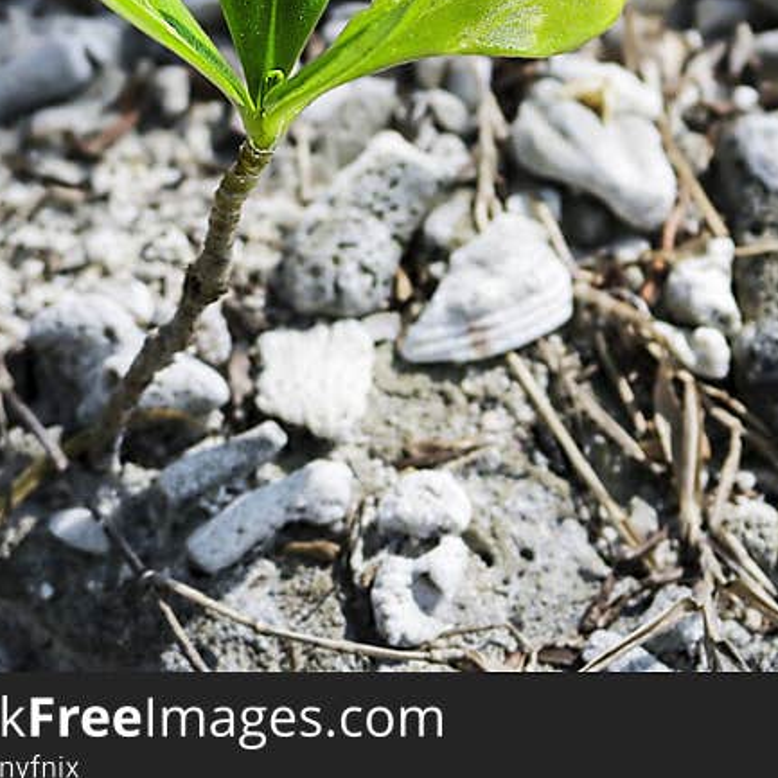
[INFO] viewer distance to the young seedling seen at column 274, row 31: 331 mm
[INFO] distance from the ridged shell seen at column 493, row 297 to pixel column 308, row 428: 38 mm
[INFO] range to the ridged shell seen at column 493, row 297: 406 mm
